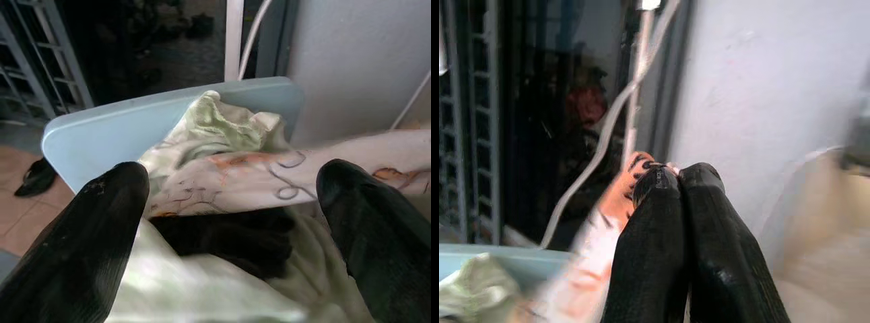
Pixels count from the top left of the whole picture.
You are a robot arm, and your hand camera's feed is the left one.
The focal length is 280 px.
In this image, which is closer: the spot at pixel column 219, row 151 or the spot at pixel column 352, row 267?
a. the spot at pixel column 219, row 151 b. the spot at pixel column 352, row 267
b.
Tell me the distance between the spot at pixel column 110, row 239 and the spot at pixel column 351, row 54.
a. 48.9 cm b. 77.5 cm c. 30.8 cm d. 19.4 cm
b.
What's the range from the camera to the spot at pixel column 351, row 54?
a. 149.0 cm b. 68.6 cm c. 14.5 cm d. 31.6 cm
b.
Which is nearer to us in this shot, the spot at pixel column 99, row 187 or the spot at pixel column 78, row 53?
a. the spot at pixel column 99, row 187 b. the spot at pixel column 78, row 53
a.
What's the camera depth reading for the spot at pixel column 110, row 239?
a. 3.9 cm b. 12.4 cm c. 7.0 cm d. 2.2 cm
c.
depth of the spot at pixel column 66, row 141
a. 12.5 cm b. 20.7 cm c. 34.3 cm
c.
